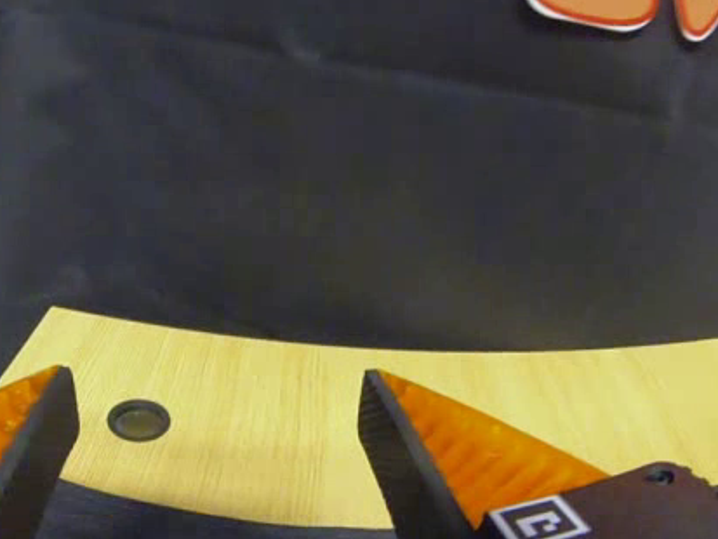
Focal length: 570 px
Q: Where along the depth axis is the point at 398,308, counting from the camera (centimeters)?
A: Estimated at 60.5 cm.
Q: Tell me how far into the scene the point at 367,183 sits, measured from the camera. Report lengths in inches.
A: 19.8 in from the camera.
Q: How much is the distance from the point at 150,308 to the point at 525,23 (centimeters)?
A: Around 53.1 cm, point to point.
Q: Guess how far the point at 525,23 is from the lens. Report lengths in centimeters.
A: Depth: 39.6 cm.
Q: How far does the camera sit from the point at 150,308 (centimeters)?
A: Somewhere near 63.2 cm.
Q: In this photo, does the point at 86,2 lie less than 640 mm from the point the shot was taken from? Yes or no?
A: yes
